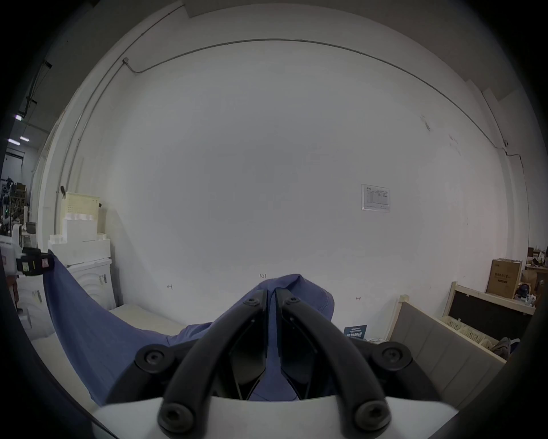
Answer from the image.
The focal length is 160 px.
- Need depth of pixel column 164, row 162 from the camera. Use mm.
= 967
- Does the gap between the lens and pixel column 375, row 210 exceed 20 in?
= yes
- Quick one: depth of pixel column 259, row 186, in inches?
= 36.5
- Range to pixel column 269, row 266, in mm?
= 901
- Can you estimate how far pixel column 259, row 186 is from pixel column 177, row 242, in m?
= 0.637
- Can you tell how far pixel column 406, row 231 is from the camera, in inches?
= 34.5
